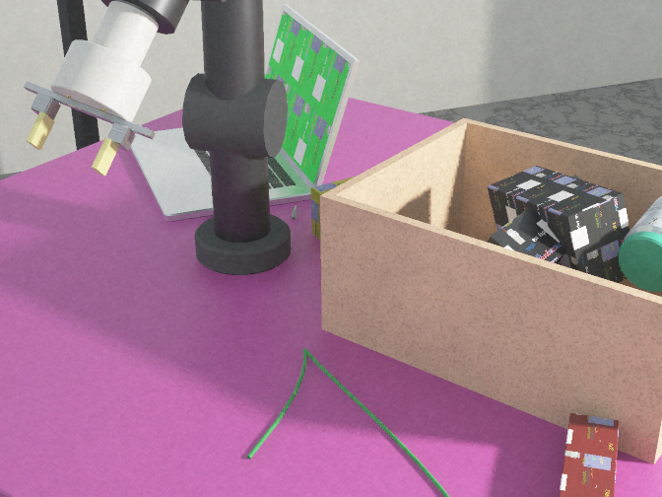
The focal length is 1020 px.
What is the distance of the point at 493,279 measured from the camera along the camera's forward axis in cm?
99.7

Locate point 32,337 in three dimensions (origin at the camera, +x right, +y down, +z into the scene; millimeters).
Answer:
(-343, 102, 1168)

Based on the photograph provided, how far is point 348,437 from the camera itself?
100.1cm

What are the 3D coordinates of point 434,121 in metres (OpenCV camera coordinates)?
(0.182, -0.222, 1.780)

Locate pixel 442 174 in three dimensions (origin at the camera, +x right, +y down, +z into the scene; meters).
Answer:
(0.141, -0.094, 1.281)

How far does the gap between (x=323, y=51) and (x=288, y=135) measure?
155mm

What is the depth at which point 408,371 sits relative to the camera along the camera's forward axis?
1.102 m

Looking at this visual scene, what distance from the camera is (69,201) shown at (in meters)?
1.496

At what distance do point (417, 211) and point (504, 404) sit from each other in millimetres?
303

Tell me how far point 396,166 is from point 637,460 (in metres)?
0.428

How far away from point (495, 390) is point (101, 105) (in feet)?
1.615

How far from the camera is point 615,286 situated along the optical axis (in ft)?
3.019

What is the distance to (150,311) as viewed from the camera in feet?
3.996

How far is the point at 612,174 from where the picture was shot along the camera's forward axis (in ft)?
3.922

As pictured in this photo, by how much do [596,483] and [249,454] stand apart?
32.2cm

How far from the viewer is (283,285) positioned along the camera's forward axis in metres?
1.270

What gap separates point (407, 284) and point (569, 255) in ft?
0.562

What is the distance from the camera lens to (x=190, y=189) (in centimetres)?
150.1
